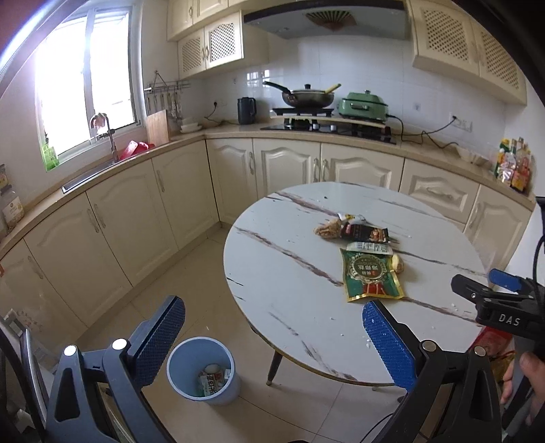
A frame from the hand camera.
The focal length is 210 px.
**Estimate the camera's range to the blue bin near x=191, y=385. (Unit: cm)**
68.1 centimeters.

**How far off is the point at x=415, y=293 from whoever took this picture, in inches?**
11.3 inches.

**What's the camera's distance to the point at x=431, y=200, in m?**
0.805 meters.

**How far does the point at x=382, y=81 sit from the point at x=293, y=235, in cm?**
134.9 centimeters.

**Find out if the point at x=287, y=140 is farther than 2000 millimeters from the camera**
No.

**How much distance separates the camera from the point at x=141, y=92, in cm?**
120.9 centimeters.

